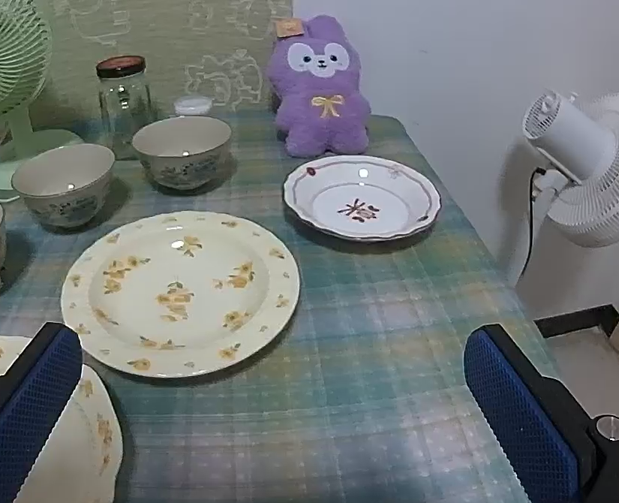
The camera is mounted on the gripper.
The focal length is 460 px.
### distance from pixel (421, 382) to pixel (535, 52) (cm)?
69.9

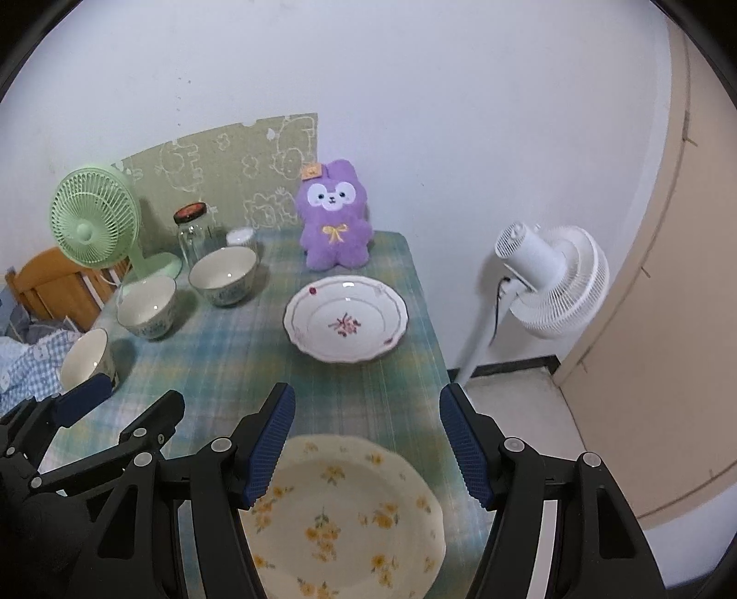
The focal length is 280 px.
### distance from pixel (430, 439) to pixel (348, 134) (cm)?
55.4

